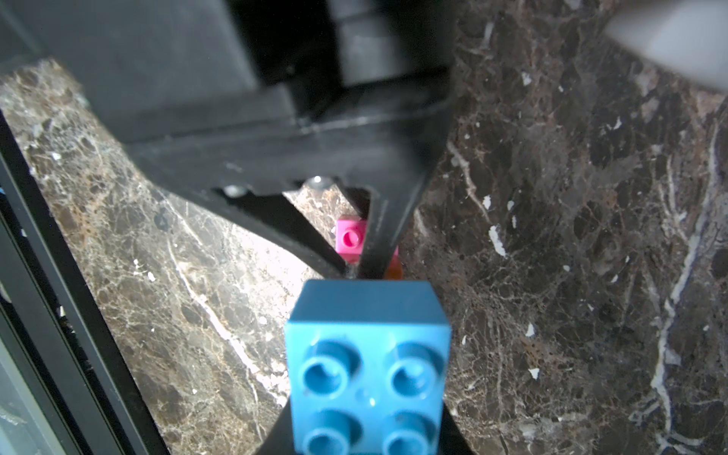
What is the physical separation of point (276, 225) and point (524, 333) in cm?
16.3

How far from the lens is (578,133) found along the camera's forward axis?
135 mm

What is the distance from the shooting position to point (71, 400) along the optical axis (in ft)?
0.568

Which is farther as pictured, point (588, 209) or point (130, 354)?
point (130, 354)

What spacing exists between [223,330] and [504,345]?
6.97 inches

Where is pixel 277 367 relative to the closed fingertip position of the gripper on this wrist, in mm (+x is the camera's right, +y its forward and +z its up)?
(-54, 71, -31)

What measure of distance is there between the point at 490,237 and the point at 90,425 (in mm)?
291

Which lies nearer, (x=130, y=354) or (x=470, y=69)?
(x=470, y=69)

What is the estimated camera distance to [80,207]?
0.485ft

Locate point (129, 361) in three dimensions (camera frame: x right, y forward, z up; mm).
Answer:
(-152, 167, -78)

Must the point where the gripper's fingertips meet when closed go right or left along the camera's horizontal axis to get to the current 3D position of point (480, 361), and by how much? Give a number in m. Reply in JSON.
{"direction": "right", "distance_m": 0.076}

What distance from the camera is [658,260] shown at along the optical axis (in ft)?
0.482

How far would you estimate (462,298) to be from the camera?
0.154m

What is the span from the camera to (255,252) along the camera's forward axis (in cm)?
15.1

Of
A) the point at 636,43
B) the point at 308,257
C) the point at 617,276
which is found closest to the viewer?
the point at 308,257

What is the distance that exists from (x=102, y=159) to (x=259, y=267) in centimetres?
10.2

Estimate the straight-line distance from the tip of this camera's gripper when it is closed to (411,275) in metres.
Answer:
0.070

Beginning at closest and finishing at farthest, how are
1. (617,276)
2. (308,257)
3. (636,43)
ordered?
(308,257) → (636,43) → (617,276)

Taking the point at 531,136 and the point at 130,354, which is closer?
the point at 531,136

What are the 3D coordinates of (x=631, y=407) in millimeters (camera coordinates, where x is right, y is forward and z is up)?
(177, 166, -106)

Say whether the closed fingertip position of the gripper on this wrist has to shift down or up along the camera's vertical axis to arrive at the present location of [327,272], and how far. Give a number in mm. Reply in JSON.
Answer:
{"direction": "up", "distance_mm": 37}

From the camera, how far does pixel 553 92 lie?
0.431 feet

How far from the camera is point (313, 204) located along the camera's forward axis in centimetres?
14.5

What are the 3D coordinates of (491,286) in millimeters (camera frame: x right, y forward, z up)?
(78, 152, -30)

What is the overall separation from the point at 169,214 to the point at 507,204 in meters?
0.193

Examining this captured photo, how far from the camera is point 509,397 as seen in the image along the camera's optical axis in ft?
0.546

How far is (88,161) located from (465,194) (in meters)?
0.212
